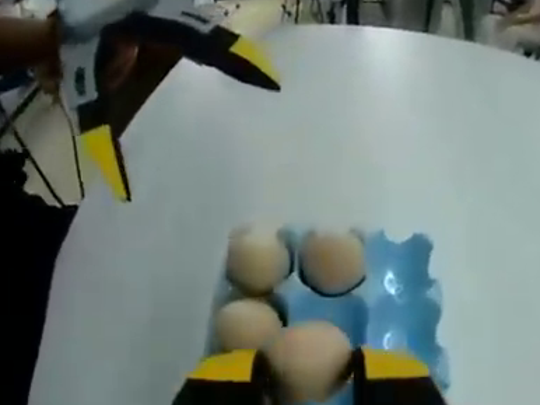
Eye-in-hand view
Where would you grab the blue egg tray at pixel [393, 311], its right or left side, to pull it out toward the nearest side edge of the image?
right
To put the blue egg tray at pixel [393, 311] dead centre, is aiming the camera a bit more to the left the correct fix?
no
